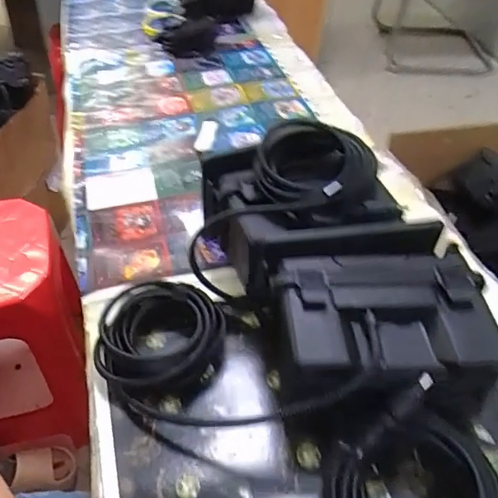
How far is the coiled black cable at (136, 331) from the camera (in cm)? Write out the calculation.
Edges: (96, 341), (224, 341)
True span: about 12.6 cm
Span in the image = 224 - 96 = 128 px
Focal length: about 500 px
Distance from the camera = focal length * true span / span in the image = 500 * 12.6 / 128 = 49.2 cm
